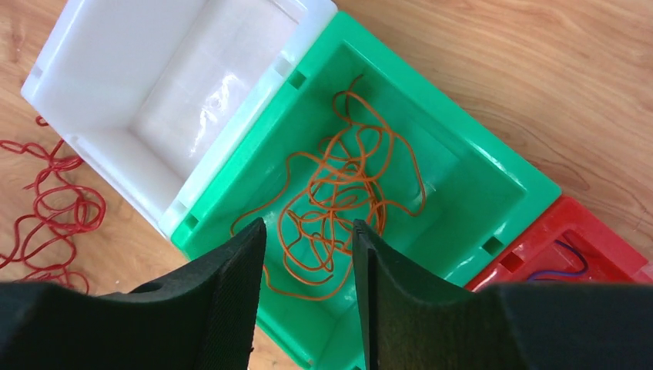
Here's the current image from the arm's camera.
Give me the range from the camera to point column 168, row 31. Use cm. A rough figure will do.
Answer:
22 centimeters
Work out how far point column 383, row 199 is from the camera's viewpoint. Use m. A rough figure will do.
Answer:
0.22 meters
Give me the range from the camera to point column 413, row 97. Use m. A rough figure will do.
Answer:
0.14 meters
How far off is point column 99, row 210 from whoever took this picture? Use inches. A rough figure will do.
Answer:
11 inches
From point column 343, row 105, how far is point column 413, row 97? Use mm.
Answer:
70 millimeters
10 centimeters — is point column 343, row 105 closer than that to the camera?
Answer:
No
